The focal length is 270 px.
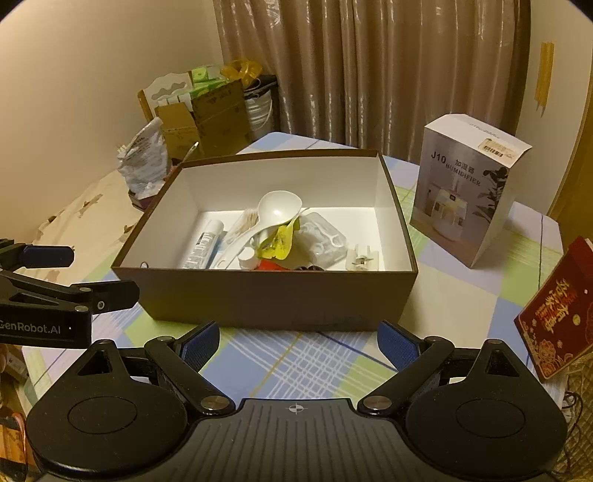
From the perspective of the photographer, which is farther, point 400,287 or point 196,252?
point 196,252

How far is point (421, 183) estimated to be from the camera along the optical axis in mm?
383

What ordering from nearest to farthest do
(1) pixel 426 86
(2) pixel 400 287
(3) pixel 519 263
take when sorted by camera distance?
(2) pixel 400 287
(3) pixel 519 263
(1) pixel 426 86

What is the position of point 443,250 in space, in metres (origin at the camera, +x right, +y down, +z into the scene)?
(0.246, -0.013, 0.407)

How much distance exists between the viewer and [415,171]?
570 mm

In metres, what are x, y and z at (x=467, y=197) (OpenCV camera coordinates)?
(0.238, -0.084, 0.317)

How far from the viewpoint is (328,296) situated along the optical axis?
0.283 m

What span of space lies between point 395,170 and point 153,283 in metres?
0.538

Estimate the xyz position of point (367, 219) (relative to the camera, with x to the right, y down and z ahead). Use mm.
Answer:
(129, -68, 466)

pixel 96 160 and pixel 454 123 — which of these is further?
pixel 96 160

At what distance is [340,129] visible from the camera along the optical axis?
1507mm

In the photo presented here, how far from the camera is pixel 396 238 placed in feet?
1.043

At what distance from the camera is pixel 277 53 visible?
128.3 centimetres

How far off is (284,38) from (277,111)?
47.9cm

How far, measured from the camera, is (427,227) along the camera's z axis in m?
0.417

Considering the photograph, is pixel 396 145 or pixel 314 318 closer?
pixel 314 318

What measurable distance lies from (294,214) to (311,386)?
0.843 ft

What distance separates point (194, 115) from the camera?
3.517 feet

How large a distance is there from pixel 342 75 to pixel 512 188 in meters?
1.314

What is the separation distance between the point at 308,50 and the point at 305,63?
0.086m

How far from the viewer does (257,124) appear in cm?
142.0

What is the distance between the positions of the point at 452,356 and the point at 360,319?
0.783ft

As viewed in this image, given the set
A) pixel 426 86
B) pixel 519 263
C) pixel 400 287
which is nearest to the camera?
pixel 400 287
